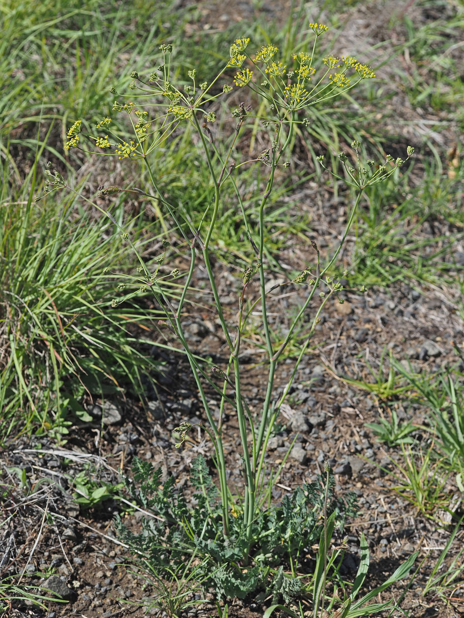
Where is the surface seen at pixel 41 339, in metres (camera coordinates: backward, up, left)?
(-2.55, -0.14, 0.86)

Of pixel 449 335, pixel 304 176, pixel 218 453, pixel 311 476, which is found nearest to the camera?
pixel 218 453

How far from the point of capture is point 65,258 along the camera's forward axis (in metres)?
2.69

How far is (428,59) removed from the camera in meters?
4.58

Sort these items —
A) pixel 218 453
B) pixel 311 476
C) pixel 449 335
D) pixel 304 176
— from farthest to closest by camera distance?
1. pixel 304 176
2. pixel 449 335
3. pixel 311 476
4. pixel 218 453

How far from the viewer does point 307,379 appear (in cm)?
285

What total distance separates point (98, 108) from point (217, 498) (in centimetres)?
250

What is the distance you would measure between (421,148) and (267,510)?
3.04m

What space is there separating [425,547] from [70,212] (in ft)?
7.55

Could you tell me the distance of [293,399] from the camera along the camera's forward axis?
9.03 feet

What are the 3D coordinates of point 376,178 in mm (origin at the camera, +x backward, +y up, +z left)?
(-1542, 356, -392)

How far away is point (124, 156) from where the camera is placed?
139cm

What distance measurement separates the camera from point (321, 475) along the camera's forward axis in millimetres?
2100

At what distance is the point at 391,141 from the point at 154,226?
1.88 metres

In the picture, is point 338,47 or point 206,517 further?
point 338,47

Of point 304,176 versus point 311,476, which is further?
point 304,176

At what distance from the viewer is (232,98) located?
4.00m

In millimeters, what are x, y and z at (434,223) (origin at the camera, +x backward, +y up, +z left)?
(-3633, 547, -1295)

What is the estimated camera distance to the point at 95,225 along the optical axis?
9.44ft

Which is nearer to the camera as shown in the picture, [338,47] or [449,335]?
[449,335]

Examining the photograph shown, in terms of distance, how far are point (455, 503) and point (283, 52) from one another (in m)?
3.05

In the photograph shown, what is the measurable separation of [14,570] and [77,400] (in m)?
0.75

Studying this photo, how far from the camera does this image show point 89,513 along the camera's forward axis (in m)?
2.24
